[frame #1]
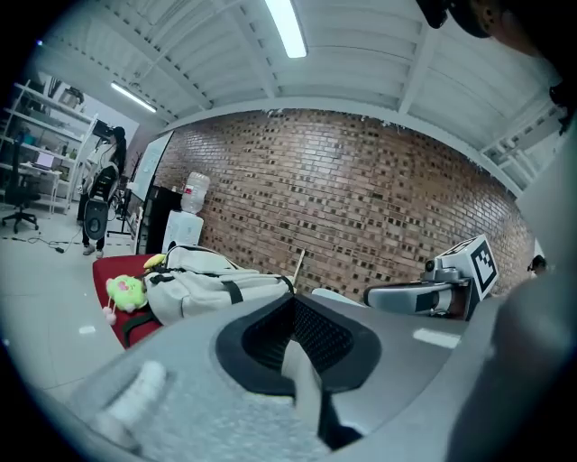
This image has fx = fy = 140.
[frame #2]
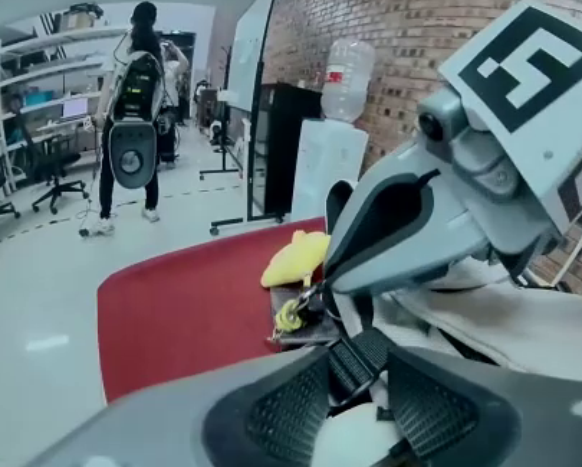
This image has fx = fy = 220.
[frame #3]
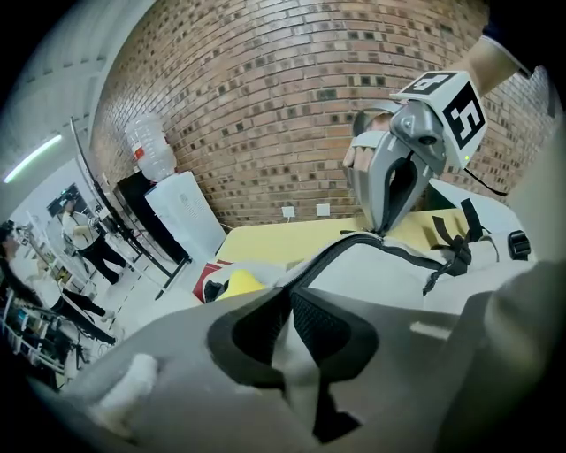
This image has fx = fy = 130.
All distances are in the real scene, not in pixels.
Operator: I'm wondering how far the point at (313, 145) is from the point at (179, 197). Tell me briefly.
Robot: Close to 86.6 cm.
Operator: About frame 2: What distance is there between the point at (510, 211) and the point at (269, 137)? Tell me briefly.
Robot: Best guess: 168.4 cm.
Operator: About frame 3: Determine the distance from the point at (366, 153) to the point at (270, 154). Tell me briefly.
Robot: Best guess: 70.2 cm.
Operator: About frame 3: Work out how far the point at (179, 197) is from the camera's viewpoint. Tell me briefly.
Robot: Looks like 71.6 cm.
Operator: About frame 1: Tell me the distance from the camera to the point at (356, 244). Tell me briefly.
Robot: Its depth is about 108.4 cm.
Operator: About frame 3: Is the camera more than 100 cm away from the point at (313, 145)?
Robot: no
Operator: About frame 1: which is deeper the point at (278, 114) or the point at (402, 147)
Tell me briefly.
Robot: Probably the point at (278, 114).
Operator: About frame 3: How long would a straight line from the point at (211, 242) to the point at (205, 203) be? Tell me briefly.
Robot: About 30.8 cm.
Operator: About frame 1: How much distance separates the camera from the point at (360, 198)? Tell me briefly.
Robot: 110.9 cm or so.
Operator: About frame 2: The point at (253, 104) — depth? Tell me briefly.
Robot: Maybe 128.2 cm.
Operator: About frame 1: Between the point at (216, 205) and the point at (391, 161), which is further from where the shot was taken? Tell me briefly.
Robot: The point at (216, 205) is further away.
